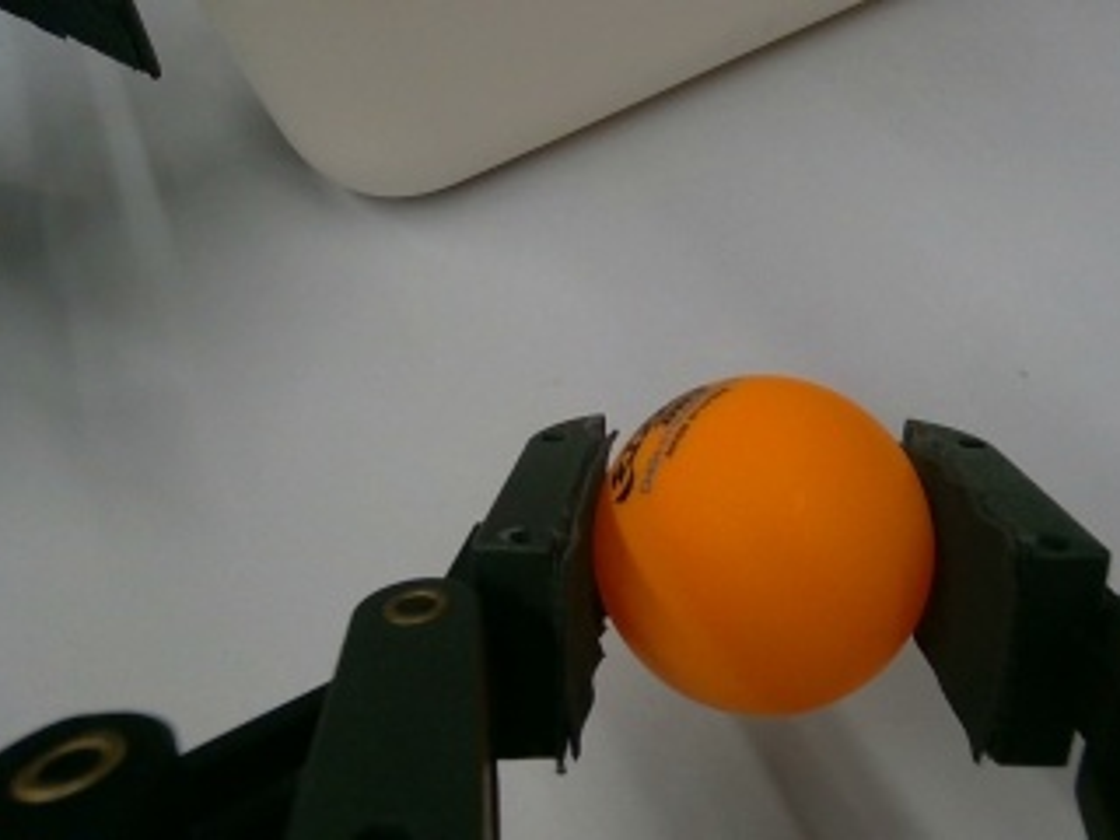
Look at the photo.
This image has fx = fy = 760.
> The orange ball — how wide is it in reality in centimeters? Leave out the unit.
3.7
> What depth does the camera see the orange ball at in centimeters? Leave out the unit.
7.5
